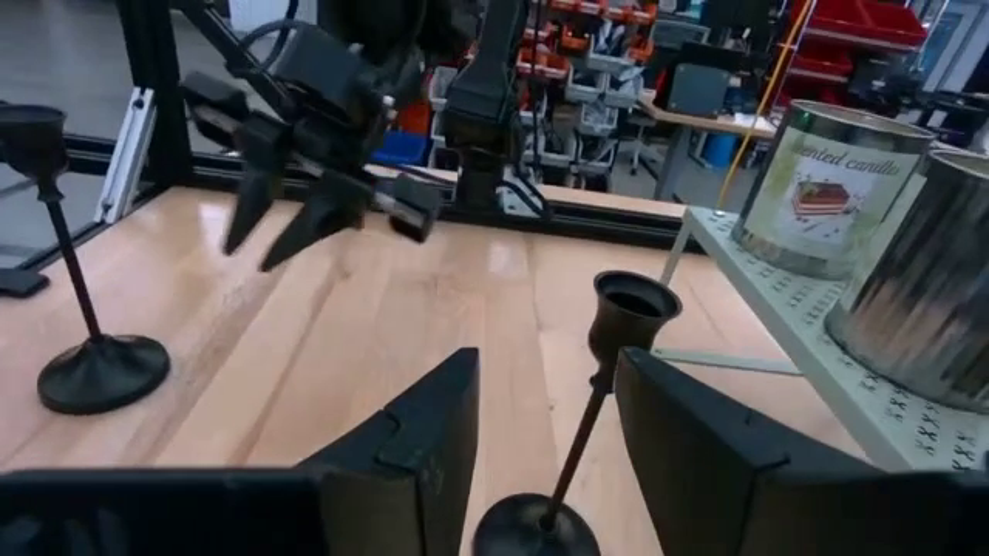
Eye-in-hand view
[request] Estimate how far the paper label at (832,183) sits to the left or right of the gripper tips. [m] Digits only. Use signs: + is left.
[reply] -0.171
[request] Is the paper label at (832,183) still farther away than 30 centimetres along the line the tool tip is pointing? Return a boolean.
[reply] False
